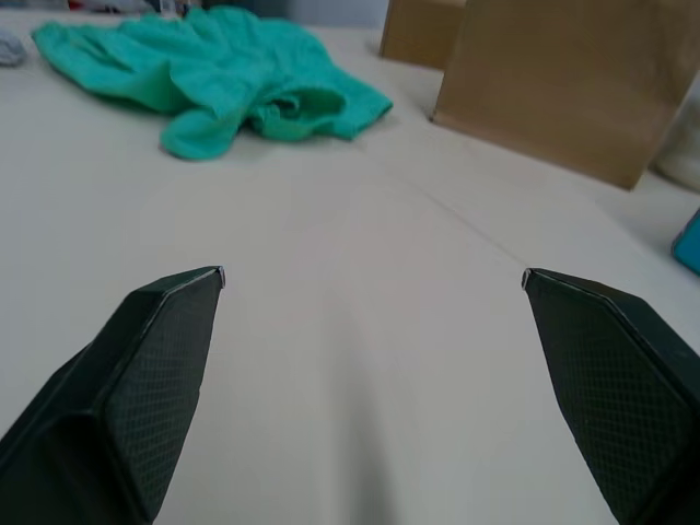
Looking through the camera, pixel (356,117) is about 38 centimeters away.
In the depth comparison of pixel (567,167) and pixel (365,151), the closer one is pixel (365,151).
In camera coordinates, pixel (606,424) has a depth of 7 centimeters.
